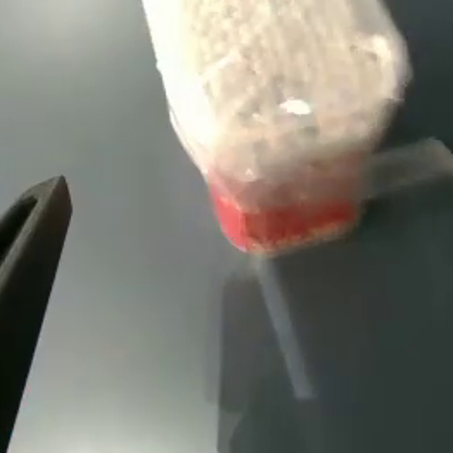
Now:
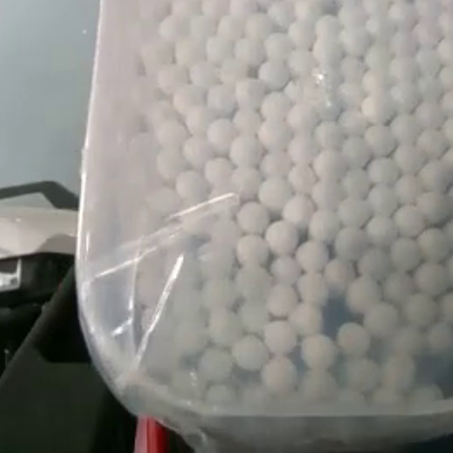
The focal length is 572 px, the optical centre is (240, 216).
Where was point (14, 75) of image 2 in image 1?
out of view
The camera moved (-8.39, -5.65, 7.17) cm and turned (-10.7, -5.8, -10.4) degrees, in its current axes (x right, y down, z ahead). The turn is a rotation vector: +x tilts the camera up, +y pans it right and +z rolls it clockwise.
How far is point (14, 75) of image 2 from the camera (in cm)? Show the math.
Match in image 1: out of view, so can't triangulate
Depth ~ 112.0 cm
